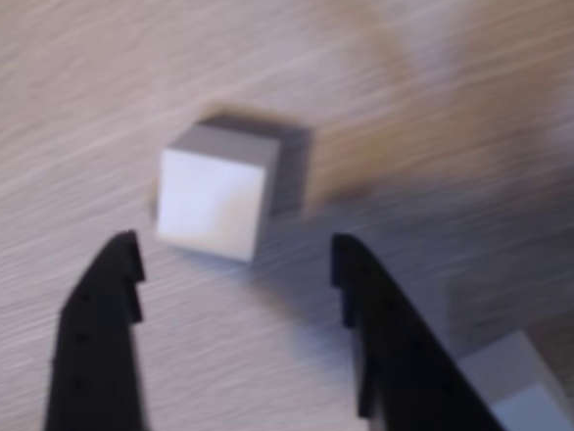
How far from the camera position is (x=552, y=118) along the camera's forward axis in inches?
4.35

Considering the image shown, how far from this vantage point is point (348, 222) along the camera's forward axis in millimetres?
124

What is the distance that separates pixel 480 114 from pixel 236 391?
116mm

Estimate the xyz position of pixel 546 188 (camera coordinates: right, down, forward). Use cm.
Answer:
(7.9, -0.8, 11.7)

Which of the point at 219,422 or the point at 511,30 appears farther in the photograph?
the point at 219,422

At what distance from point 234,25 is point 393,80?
44mm

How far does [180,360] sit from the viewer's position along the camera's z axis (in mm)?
140

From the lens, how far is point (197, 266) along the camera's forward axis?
0.427 ft

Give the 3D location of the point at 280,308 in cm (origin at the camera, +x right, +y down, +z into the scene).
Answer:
(-0.2, 2.8, 13.3)

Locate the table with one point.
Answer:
(59, 70)

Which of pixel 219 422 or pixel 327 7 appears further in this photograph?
pixel 219 422

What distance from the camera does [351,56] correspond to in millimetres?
110

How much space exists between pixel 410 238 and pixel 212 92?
6.9 centimetres

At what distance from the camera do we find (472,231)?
0.123 meters

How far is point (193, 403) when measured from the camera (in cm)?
14.5

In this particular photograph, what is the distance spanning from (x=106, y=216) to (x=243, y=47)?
6.4 centimetres

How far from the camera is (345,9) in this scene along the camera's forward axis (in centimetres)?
10.6
